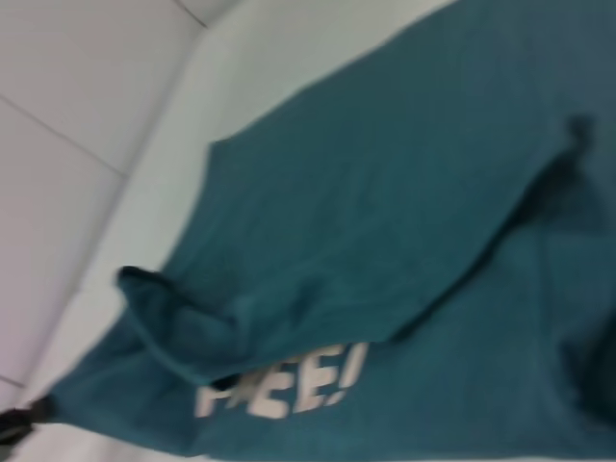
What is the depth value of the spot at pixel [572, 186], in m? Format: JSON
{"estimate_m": 0.335}

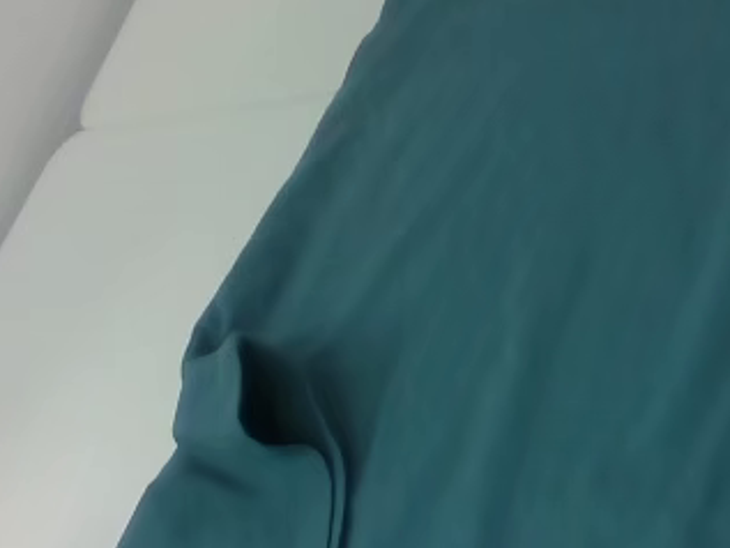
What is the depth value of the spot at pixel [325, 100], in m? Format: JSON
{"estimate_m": 0.658}

